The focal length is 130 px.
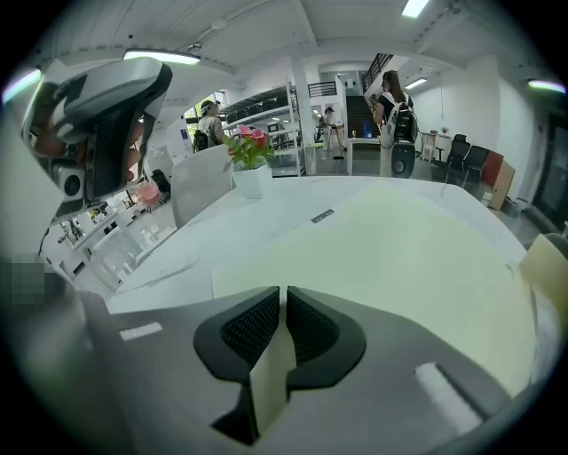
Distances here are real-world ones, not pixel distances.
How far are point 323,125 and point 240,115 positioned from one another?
8.894ft

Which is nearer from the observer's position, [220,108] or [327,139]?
[220,108]

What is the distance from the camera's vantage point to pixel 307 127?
7.998 feet

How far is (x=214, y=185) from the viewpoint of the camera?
488mm

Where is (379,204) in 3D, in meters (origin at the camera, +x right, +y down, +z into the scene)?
(0.170, -0.032, 0.212)

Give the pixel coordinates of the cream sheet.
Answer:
[271, 374]

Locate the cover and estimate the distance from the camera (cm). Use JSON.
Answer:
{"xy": [398, 249], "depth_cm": 13.0}

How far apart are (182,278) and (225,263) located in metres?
0.07

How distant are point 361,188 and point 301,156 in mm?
2903

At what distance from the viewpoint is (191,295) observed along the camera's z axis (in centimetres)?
12.3

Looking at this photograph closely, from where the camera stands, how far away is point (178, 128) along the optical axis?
391.3 cm

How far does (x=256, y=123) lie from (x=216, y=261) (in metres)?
3.45

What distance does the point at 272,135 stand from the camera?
245.4 cm

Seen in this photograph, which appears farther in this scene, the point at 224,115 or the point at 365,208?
the point at 224,115

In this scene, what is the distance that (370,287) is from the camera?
107mm

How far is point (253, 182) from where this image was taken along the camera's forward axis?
27.0 cm

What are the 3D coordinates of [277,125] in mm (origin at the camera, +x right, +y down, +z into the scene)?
(-157, -1965, 2373)

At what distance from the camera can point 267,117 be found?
2406mm

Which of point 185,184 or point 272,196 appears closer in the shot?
point 272,196
